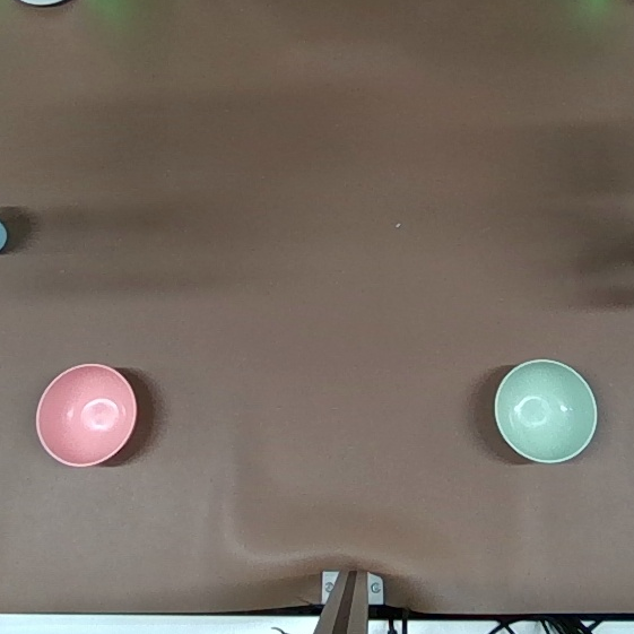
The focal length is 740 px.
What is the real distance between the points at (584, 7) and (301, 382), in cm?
78.2
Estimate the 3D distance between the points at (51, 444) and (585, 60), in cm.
99.1
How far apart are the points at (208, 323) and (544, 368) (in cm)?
47.9
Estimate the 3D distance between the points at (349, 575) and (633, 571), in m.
0.36
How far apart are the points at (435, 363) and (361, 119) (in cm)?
40.5
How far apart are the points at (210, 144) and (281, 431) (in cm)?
46.1
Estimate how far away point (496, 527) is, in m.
0.98
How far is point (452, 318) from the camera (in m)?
1.08
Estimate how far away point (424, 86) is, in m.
1.21
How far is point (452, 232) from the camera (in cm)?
111.8
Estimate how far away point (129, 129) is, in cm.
119.7
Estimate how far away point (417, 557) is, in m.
0.95
